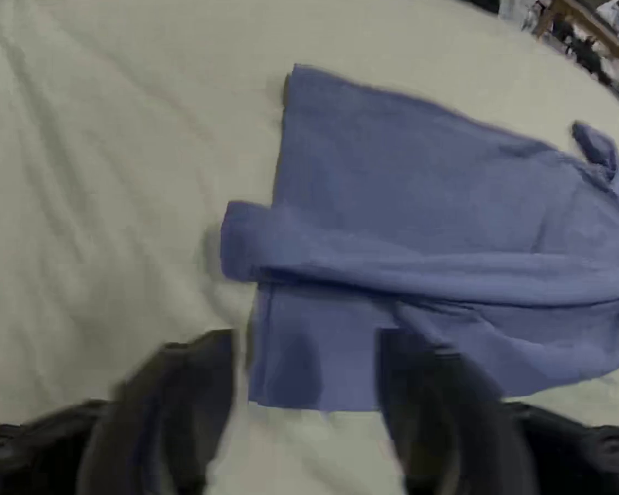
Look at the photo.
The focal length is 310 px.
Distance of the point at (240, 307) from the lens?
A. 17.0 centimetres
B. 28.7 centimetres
A
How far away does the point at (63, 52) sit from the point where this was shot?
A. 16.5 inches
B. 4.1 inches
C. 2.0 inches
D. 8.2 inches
D
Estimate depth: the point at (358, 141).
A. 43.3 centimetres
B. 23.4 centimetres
B
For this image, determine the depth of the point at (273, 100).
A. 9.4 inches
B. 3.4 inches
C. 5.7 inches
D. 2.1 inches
A
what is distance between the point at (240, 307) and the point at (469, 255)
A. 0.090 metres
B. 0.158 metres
B
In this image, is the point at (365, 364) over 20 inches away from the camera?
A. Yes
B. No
B
